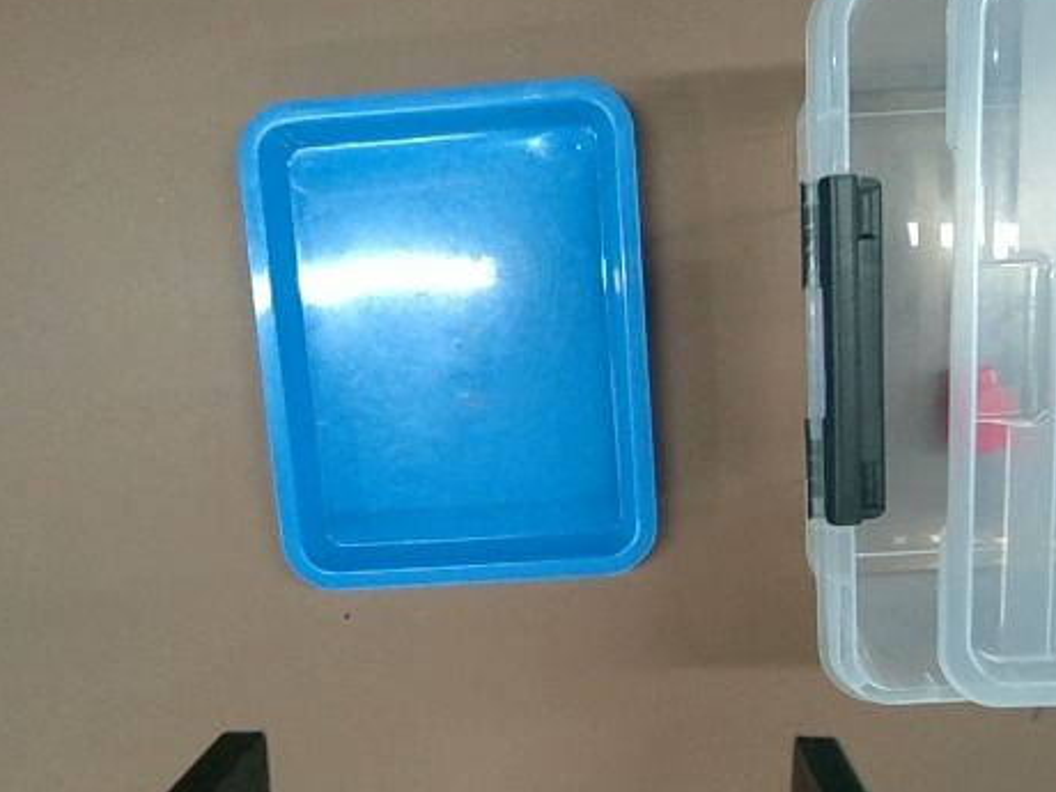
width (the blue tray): 26.2 cm.
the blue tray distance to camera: 61.7 cm.
